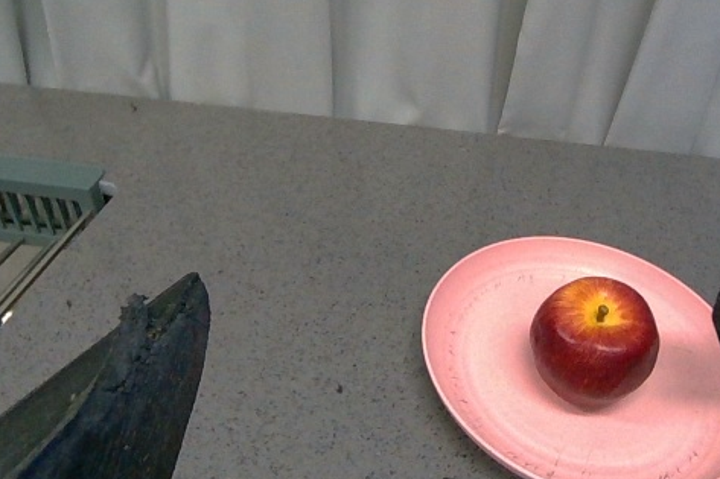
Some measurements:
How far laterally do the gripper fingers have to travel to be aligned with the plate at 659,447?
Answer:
Roughly 0.158 metres right for the plate at 659,447.
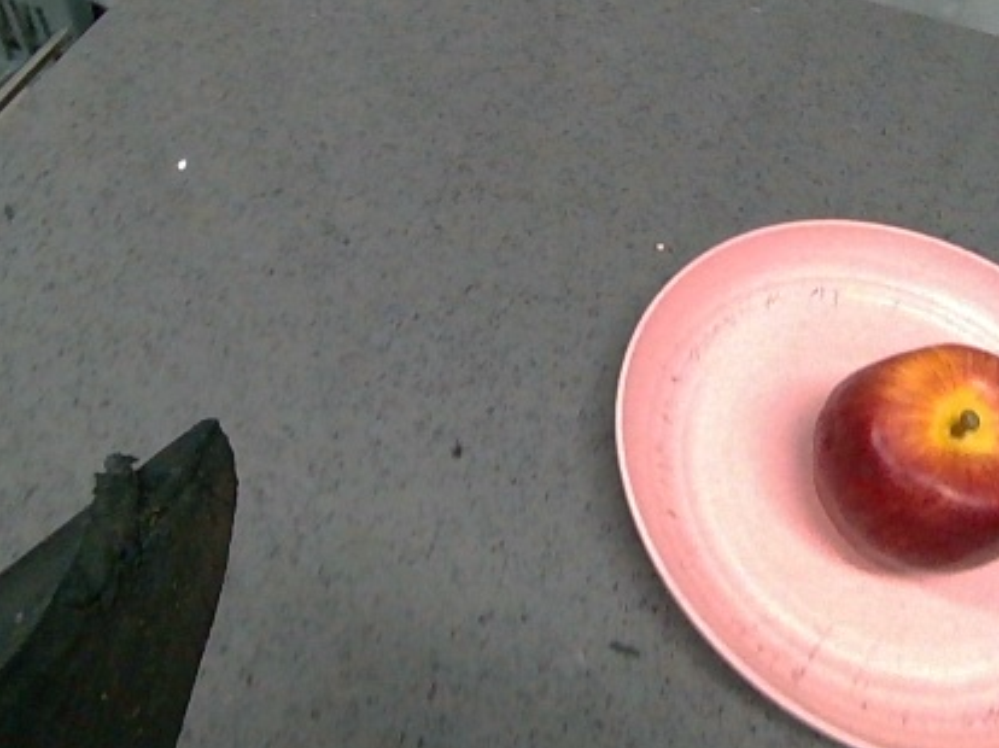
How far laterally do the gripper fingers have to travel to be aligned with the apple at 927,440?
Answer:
Roughly 0.118 metres right for the apple at 927,440.
